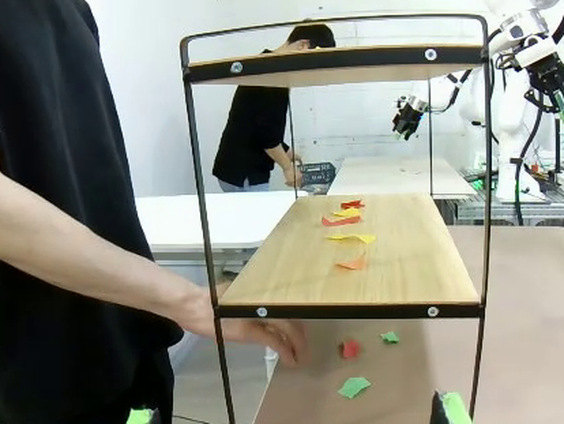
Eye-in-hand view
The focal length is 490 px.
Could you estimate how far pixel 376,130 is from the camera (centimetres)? 345.0
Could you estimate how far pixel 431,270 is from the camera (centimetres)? 40.3
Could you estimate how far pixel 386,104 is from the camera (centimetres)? 339.3
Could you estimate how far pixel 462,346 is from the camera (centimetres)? 57.9
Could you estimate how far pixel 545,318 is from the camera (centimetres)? 62.9
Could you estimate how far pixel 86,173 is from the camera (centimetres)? 56.2
